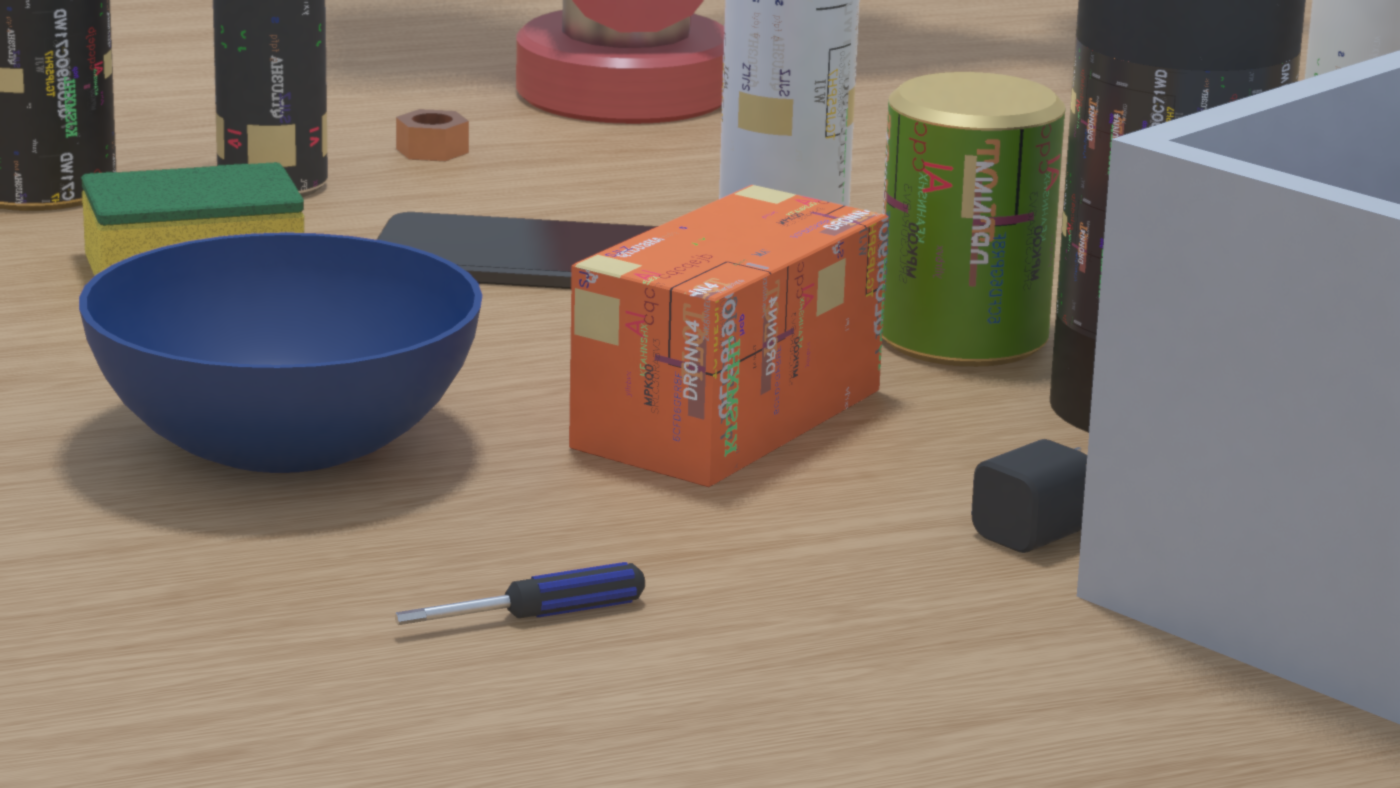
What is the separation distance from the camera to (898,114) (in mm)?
1358

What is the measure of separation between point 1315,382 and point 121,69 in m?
0.88

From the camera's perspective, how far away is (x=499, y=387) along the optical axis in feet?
4.40

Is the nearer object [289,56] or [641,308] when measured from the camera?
[641,308]

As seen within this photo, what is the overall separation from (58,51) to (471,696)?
548mm

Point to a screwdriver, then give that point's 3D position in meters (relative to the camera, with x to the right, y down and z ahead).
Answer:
(548, 594), at (-0.052, 0.069, 1.132)

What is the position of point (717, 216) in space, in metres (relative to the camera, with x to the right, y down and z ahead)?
(0.007, -0.071, 1.314)

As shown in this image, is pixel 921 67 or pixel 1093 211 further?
pixel 921 67

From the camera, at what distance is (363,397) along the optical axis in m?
1.21

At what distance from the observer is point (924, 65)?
1.82m

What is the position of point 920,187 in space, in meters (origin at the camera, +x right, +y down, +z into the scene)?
(0.091, -0.086, 1.356)

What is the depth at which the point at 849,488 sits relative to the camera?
125.3 centimetres

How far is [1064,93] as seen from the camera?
177.6cm

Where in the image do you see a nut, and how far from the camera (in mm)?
(432, 135), 1624 mm

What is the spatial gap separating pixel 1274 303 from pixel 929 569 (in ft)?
0.59

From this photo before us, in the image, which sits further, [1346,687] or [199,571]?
[199,571]

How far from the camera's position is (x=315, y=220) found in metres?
1.54

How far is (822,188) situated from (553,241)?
0.13 m

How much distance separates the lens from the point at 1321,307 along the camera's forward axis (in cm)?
106.2
